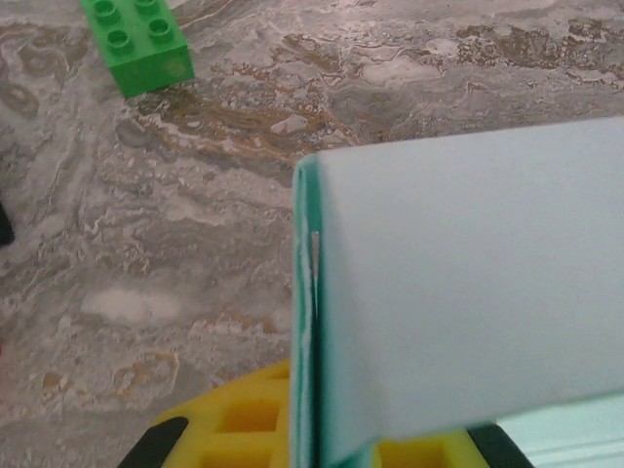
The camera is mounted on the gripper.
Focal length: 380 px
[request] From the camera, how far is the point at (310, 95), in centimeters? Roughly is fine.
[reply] ~18 centimeters.
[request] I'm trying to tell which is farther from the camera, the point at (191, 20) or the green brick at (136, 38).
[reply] The point at (191, 20).
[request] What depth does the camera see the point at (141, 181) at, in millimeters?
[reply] ~152 millimeters.
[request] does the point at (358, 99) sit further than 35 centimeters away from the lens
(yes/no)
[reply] No.
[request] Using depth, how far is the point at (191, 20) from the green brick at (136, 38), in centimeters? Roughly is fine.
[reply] ~4 centimeters.
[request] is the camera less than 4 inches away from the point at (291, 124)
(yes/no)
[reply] No.
